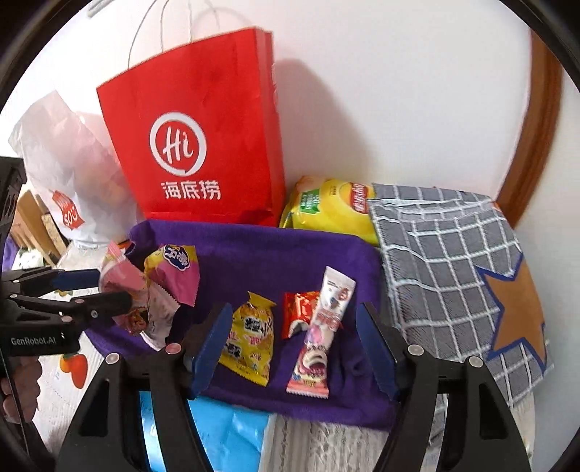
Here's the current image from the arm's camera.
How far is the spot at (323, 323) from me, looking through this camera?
0.194 m
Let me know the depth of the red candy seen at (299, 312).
0.217 m
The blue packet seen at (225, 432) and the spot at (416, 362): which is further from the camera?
the blue packet seen at (225, 432)
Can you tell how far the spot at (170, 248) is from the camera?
0.216 m
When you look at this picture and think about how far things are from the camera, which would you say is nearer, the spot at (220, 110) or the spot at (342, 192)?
the spot at (220, 110)
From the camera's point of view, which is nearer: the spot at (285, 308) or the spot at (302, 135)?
the spot at (285, 308)
